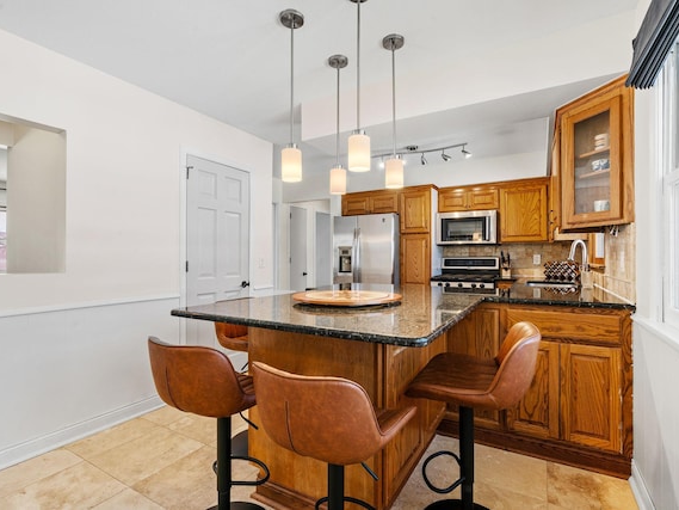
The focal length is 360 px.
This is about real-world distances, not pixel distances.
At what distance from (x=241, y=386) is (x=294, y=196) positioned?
491cm

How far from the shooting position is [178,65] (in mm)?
2563

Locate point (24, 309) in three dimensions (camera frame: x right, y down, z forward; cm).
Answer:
(-189, 33, 225)

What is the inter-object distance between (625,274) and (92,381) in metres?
3.48

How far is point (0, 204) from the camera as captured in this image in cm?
476

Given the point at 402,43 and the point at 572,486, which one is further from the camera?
the point at 402,43

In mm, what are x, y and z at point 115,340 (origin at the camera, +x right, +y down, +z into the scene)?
(-1626, 624, 2699)

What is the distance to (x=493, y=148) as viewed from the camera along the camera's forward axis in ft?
13.9

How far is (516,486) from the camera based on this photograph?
6.00 ft

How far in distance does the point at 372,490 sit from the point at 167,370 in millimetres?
968

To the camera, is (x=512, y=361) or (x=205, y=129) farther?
(x=205, y=129)

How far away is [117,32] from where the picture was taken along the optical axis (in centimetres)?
221

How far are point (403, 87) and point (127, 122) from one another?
2.10 metres

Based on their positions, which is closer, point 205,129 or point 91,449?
point 91,449

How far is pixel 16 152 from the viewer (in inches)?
112

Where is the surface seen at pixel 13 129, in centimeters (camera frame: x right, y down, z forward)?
(-248, -96, 286)

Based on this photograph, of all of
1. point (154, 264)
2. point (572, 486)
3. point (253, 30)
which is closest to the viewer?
point (572, 486)

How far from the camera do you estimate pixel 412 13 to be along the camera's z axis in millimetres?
1974

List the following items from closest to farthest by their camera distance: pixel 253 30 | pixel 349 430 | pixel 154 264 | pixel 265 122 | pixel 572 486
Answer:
pixel 349 430, pixel 572 486, pixel 253 30, pixel 154 264, pixel 265 122

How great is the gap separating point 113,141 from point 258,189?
4.83 feet

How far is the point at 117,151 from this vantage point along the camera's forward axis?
273 centimetres

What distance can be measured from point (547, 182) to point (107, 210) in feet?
14.3

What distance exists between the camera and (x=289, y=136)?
3969 mm
